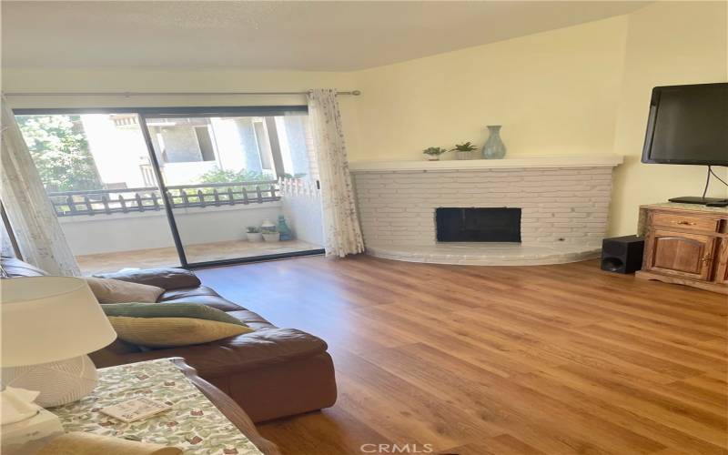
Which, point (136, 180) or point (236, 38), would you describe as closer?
point (236, 38)

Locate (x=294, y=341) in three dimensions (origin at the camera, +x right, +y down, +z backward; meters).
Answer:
(-0.33, 0.54, -2.04)

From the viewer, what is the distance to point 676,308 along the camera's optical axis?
3.26m

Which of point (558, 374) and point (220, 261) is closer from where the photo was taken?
point (558, 374)

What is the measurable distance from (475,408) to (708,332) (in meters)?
1.85

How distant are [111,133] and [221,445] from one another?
4.84 metres

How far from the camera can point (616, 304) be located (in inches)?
133

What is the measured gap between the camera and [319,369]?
2.12 m

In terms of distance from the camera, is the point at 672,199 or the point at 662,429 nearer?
the point at 662,429

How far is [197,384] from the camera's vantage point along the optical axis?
4.73ft

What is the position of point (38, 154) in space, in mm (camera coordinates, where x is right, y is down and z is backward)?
(-3392, -764, -4484)

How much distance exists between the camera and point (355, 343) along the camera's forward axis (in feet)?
9.83

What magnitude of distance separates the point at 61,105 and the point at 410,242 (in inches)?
160

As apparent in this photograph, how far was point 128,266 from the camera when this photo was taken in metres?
5.39

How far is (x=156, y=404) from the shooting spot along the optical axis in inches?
48.7

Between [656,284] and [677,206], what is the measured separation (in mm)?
698

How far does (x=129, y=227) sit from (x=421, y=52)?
424cm

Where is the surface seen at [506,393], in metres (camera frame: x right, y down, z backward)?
(0.75, 0.88, -2.27)

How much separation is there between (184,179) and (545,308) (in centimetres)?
429

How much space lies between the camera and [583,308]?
3346 millimetres

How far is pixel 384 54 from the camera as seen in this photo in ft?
15.5

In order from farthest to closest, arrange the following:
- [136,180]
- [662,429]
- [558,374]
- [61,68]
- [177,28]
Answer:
[136,180]
[61,68]
[177,28]
[558,374]
[662,429]

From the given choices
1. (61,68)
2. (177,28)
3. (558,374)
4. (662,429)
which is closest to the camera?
(662,429)
